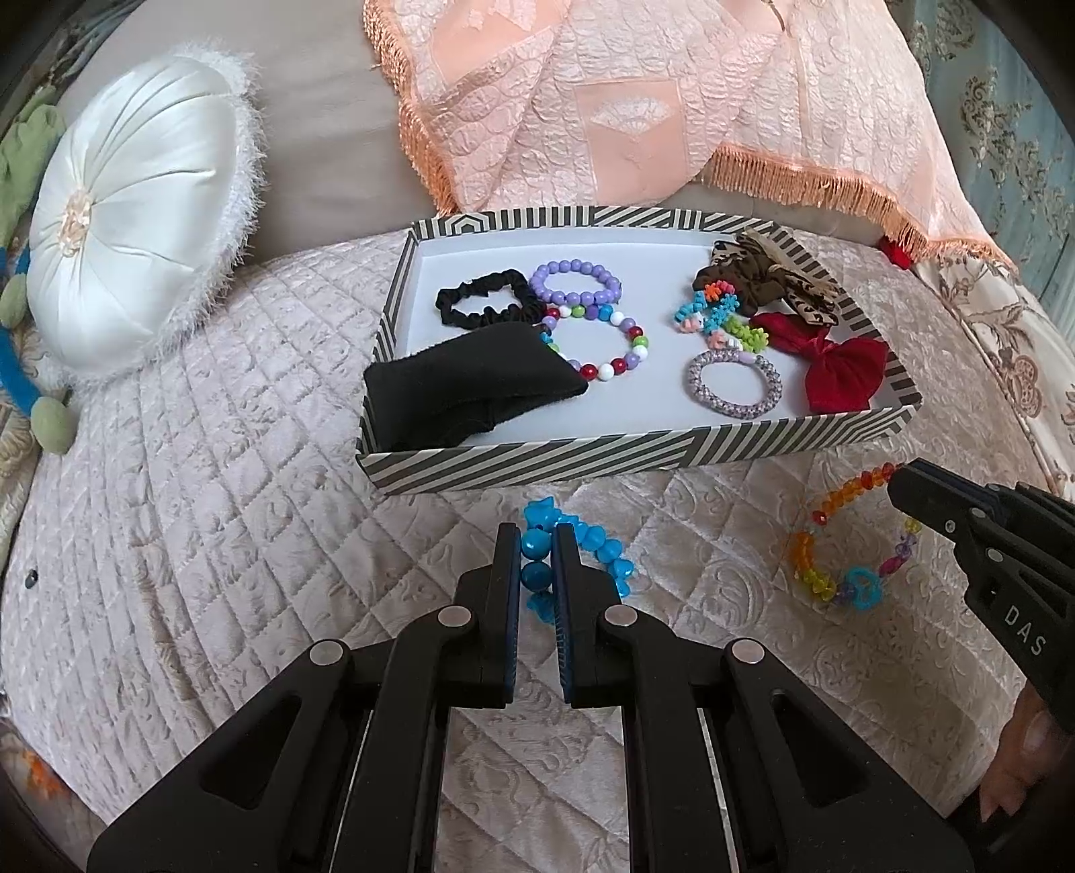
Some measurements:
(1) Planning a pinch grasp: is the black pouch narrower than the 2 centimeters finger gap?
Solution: No.
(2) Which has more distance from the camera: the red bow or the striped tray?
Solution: The red bow.
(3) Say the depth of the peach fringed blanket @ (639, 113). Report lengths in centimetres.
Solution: 29.3 centimeters.
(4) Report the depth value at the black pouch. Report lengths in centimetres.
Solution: 18.2 centimeters.
